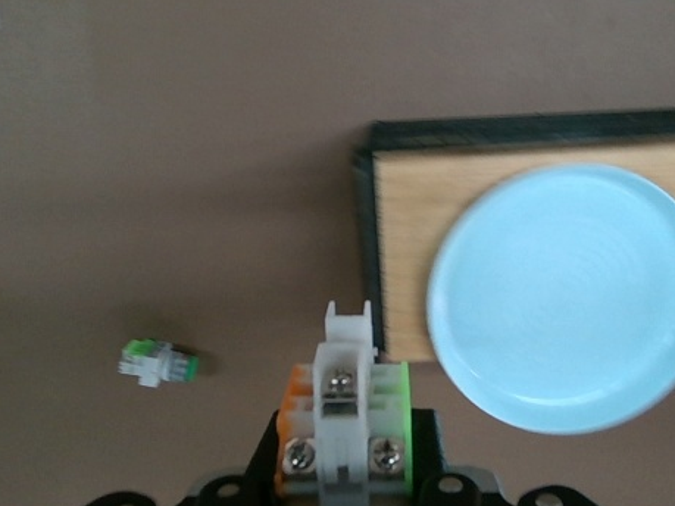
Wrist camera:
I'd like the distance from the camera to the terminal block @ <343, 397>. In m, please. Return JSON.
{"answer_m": 0.13}
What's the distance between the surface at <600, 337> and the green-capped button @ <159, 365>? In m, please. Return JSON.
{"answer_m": 0.39}
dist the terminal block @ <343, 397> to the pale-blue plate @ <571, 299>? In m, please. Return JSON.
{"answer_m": 0.30}
